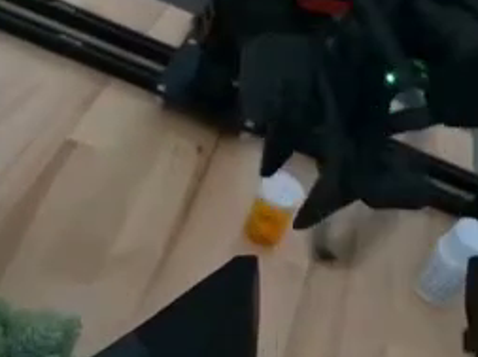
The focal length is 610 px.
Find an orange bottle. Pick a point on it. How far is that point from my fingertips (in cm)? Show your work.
Where the fingertips would meet: pixel (368, 288), depth ≈ 11.0 cm
Orange bottle: pixel (269, 214), depth ≈ 59.8 cm
Ahead = object depth − fingertip depth = 59.8 − 11.0 = 48.8 cm
Right of the fingertips ≈ -5.2 cm
Down from the fingertips ≈ 1.3 cm
Total distance = √(ahead² + right² + down²) = √(48.8² + (-5.2)² + 1.3²) = 49.1 cm
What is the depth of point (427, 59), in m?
0.350
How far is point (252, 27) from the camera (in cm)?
62.9
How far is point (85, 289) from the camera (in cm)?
52.5
